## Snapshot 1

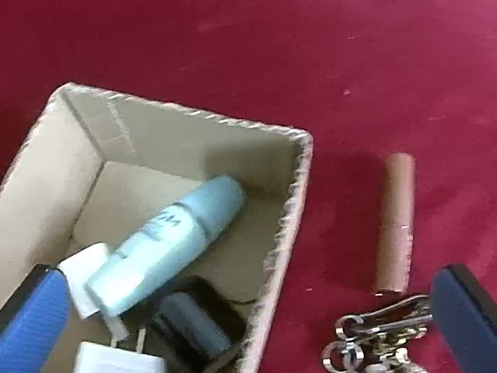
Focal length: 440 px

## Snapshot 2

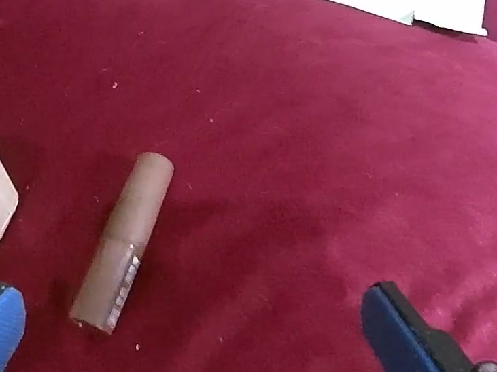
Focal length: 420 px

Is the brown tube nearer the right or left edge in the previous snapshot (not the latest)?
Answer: right
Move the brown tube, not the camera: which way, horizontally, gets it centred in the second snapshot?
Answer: right
